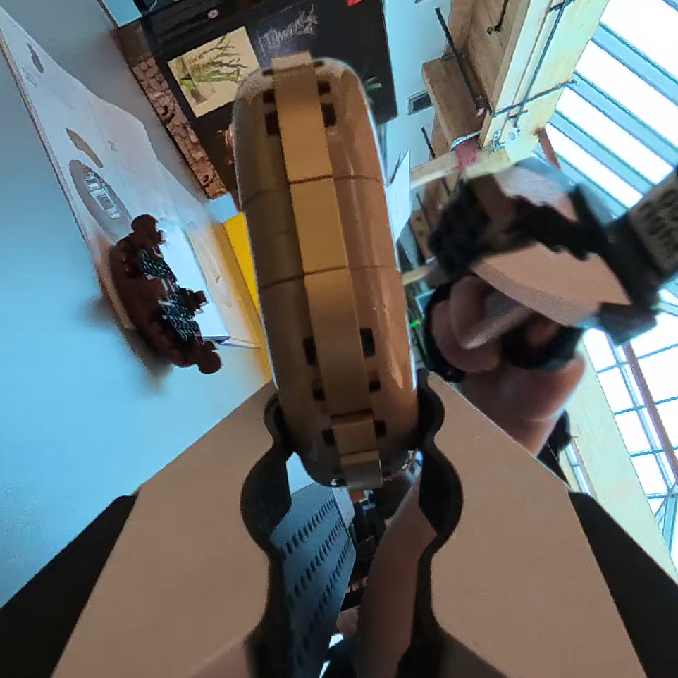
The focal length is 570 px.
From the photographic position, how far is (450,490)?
0.303ft

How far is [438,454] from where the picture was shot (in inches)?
3.94

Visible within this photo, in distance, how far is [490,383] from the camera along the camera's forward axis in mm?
297

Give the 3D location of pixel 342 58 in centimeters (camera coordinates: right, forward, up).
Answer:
(0.8, 68.6, 29.8)

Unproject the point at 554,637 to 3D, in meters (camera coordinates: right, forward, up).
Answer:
(0.027, 0.064, -0.037)

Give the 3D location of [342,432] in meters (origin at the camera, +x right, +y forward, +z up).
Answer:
(0.001, 0.106, -0.019)

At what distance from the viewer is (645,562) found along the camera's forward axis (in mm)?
75

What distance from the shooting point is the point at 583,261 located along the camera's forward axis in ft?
0.759

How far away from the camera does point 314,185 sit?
104 mm

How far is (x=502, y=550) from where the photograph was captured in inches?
3.07

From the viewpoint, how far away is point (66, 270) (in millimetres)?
266

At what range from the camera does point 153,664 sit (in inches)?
2.48

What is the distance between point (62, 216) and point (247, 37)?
0.423 metres
